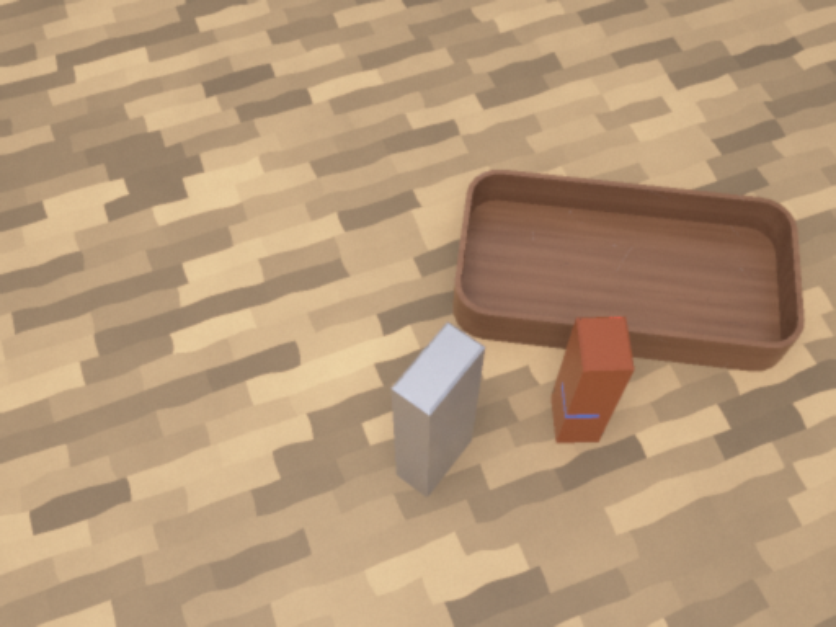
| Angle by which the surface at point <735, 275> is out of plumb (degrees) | 90 deg |
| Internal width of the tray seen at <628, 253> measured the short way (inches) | 2.2 in |
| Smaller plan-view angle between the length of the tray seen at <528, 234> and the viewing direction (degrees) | 82 deg |
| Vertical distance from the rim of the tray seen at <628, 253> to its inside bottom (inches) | 0.6 in |
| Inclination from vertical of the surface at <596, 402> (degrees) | 0 deg |
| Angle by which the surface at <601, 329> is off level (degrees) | 0 deg |
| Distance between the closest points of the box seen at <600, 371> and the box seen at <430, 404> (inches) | 1.1 in |
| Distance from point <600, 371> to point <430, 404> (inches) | 2.0 in |
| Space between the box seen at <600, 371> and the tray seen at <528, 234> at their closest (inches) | 0.6 in |
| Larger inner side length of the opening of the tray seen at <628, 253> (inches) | 4.3 in |
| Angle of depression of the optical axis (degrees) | 61 deg |
